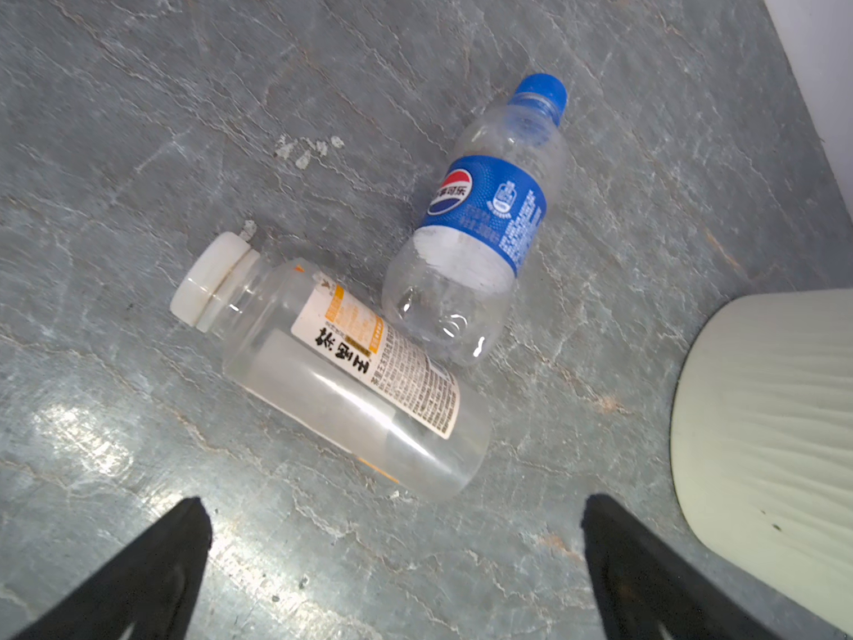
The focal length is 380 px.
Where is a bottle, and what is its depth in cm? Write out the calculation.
Pixel: (314, 354)
Edges: (191, 270), (483, 456)
Span in the image = √((483 − 191)² + (456 − 270)²) = 346 px
Actual span ≈ 14.6 cm
Depth = focal length × actual span / span in the image = 380 × 14.6 / 346 = 16.0 cm
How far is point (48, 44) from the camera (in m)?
0.16
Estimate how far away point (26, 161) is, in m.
0.16
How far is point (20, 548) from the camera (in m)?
0.16
